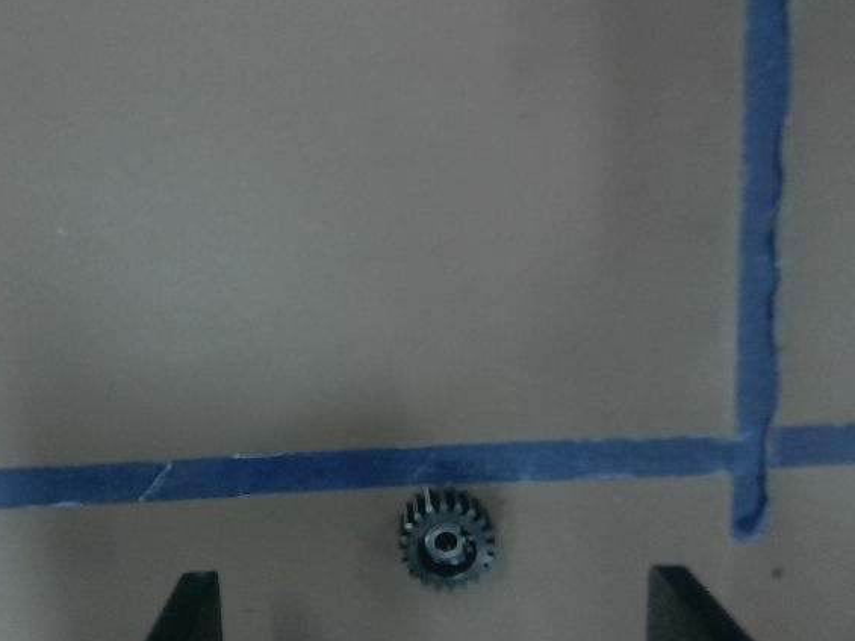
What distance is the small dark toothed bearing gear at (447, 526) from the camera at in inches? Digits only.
6.4
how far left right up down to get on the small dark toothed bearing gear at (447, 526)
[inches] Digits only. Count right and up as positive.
(0.2, 0.5)
